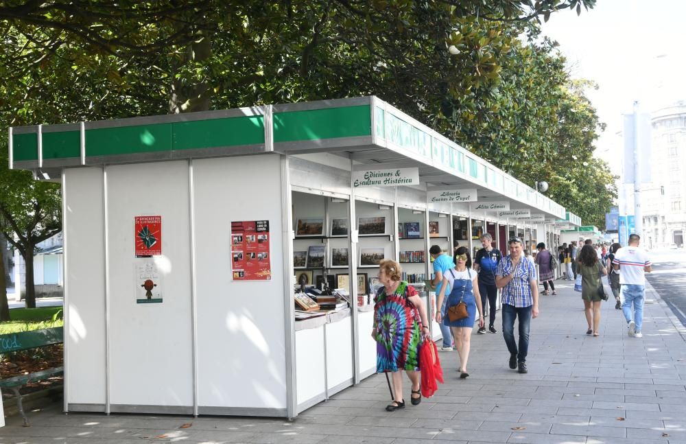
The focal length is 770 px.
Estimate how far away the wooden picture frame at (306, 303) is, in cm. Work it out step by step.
Opposite edges: (295, 293), (317, 310)
True size ≈ 31.4 cm
Size in pixels = √((317 - 295)² + (310 - 293)²) = 28 px
Distance = focal length × true size / size in pixels = 770 × 31.4 / 28 = 863.5 cm
